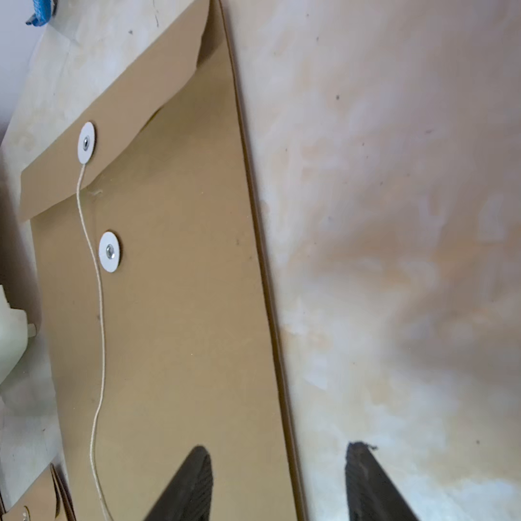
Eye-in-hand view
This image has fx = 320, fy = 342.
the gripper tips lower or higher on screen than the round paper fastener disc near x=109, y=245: lower
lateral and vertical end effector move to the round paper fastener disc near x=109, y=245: left: 10.9 cm / up: 1.2 cm
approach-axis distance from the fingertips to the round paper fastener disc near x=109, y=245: 13.2 cm
